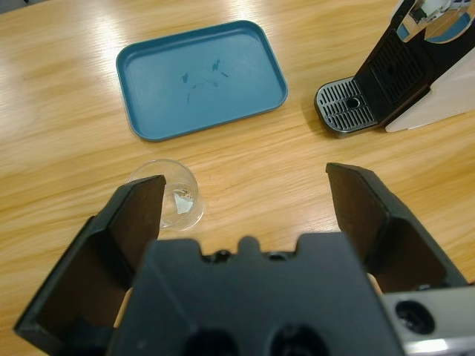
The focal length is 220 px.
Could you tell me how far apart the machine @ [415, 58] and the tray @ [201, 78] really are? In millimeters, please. My estimate is 277 mm.
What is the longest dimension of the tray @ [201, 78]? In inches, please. I'd put the tray @ [201, 78] at 10 in.
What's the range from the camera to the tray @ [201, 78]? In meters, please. It's about 0.34 m away.
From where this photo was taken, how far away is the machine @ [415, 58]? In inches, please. Somewhere near 9 in.
